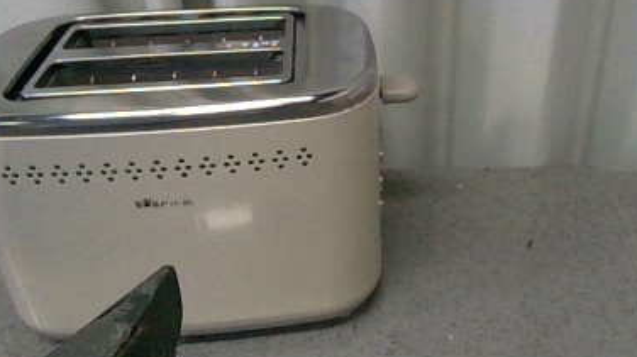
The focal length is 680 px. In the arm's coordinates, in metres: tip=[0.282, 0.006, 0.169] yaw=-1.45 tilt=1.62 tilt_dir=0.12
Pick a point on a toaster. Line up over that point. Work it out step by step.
Toaster: at (193, 141)
Going straight down, the gripper lands: below the picture
Offset right in the picture: about -0.116 m
Offset up in the picture: about 0.241 m
Picture right, in the arm's axes = (cos(yaw), sin(yaw)) = (cos(-1.45), sin(-1.45)) = (0.121, -0.993)
Picture up, in the arm's axes = (-sin(yaw), cos(yaw)) = (0.993, 0.121)
Move = offset right * picture right + offset up * picture up = -0.116 * (0.121, -0.993) + 0.241 * (0.993, 0.121) = (0.225, 0.144) m
New position = tip + move = (0.282, 0.006) + (0.225, 0.144) = (0.507, 0.150) m
Length of the move = sqrt(0.225^2 + 0.144^2) = 0.267 m
Lined up before moving (within 0.02 m)? 0.267 >= 0.02, so no
